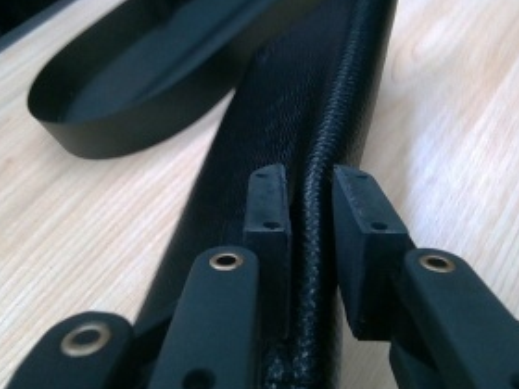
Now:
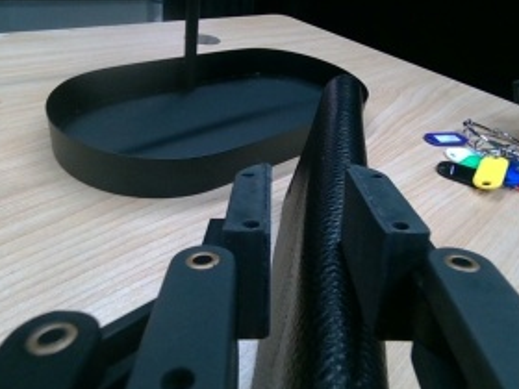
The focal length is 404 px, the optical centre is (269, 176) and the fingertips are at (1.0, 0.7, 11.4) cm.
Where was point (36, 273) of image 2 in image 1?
[70, 260]
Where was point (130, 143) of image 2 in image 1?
[126, 99]
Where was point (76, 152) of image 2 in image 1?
[77, 135]
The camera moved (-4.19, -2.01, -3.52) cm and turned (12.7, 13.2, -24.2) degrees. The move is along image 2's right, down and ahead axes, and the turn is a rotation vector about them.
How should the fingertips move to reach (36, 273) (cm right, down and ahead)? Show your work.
In image 1: (70, 260)
Lens distortion: small
With the camera's turn undone = (70, 260) rotated by (-12.7, -13.2, 24.2) degrees = (-120, 245)
Shift in x = -120 - 36 = -156 px
Pixels from centre = -120 - 269 = -389 px
Depth = (focal length × move right - pixels from centre × move ahead) / shift = (404 × (-4.19) - (-389) × (-3.52)) / (-156) = (-1692.76 - 1369.28) / (-156) = -3062.04 / (-156) = 19.6 cm
Right of the camera = (x - centre x) × depth / focal length = (36 - 269) × 19.6 / 404 = -11.3 cm
Down from the camera = (y - centre y) × depth / focal length = (273 - 176) × 19.6 / 404 = 4.7 cm
Offset = (right, down, depth) - fingertips = (-11.3, 4.7, 19.6) - (1.0, 0.7, 11.4) = (-12.3, 4.0, 8.2) cm
If I closed now, would that point be between the fingertips? no
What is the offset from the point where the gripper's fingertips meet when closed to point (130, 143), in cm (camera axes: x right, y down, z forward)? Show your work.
In image 1: (126, 99)
Lens distortion: small
With the camera's turn undone = (126, 99) rotated by (-12.7, -13.2, 24.2) degrees = (50, 108)
Shift in x = 50 - 130 = -80 px
Pixels from centre = 50 - 269 = -219 px
Depth = (focal length × move right - pixels from centre × move ahead) / shift = (404 × (-4.19) - (-219) × (-3.52)) / (-80) = (-1692.76 - 770.88) / (-80) = -2463.64 / (-80) = 30.8 cm
Right of the camera = (x - centre x) × depth / focal length = (130 - 269) × 30.8 / 404 = -10.6 cm
Down from the camera = (y - centre y) × depth / focal length = (143 - 176) × 30.8 / 404 = -2.5 cm
Offset = (right, down, depth) - fingertips = (-10.6, -2.5, 30.8) - (1.0, 0.7, 11.4) = (-11.6, -3.2, 19.4) cm
If I closed now, would that point be between the fingertips? no
